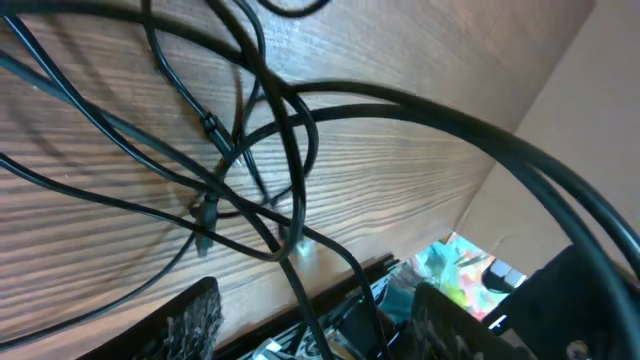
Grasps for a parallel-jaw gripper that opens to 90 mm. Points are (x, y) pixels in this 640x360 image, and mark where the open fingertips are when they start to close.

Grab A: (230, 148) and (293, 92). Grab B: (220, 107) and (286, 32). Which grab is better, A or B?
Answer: B

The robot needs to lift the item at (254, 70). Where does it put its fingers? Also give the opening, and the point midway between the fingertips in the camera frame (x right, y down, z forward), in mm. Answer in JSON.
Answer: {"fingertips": [[232, 79], [268, 47]], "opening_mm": 26, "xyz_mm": [-36, -61, 167]}

